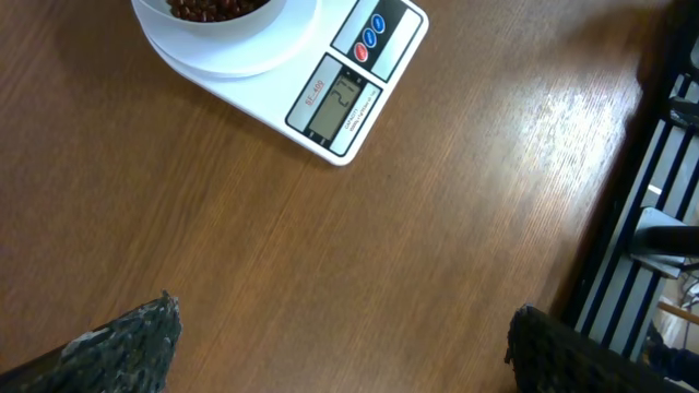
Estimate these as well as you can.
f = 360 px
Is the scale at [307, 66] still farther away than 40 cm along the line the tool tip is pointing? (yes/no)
No
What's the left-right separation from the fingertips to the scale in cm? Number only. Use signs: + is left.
+3.4
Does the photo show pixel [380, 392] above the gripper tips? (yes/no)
No
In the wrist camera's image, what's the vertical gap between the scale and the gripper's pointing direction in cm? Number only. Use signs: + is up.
+4.2
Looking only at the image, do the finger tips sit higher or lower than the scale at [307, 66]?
Lower
